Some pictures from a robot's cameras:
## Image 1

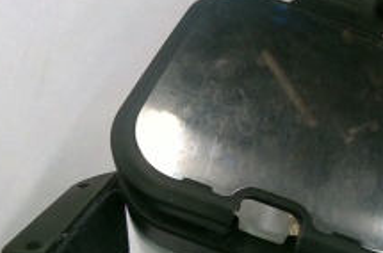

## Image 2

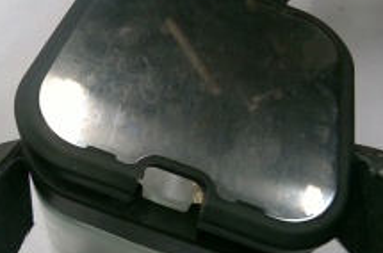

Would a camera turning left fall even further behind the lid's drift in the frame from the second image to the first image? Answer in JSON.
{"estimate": "yes"}
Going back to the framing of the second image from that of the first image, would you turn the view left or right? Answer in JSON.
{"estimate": "right"}
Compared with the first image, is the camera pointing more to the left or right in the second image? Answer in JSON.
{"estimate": "right"}
